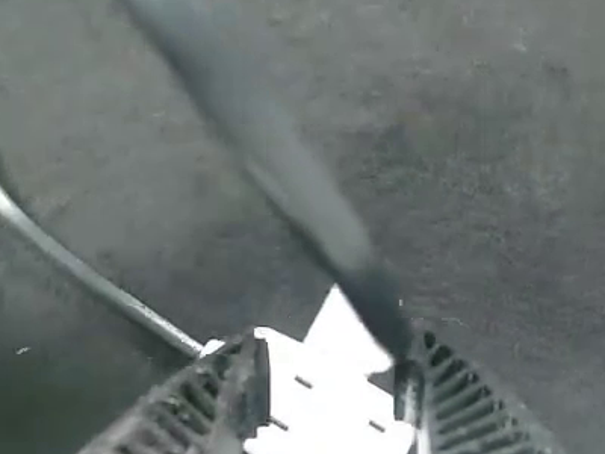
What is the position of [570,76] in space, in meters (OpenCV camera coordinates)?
(0.091, -0.051, 0.232)

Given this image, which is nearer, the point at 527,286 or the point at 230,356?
the point at 230,356

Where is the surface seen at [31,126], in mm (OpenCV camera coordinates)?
(-81, -30, 210)

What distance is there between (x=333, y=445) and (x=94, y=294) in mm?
79

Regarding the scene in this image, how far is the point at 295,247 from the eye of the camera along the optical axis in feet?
0.670

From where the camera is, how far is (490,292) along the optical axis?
20.4cm

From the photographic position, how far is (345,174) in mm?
213

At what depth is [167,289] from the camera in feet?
0.646

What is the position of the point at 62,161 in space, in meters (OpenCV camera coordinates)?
(-0.071, -0.019, 0.207)

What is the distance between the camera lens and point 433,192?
21.3 centimetres

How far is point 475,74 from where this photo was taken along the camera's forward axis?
0.751 feet

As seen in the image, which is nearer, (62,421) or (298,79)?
(62,421)

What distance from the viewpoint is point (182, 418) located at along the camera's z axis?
0.105m

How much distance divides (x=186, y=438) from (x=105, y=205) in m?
0.117

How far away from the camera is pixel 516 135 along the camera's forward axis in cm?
22.3

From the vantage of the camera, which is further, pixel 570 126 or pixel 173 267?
pixel 570 126

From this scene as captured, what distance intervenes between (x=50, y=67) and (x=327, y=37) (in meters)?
0.087

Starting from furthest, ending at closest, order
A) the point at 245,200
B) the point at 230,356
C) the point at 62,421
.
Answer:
the point at 245,200 > the point at 62,421 > the point at 230,356

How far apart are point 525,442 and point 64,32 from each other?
0.617ft

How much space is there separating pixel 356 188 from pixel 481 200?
40mm

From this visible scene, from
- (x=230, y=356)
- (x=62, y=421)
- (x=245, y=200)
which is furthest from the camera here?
(x=245, y=200)

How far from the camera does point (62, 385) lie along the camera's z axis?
0.611 ft

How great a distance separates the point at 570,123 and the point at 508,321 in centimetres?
7.2
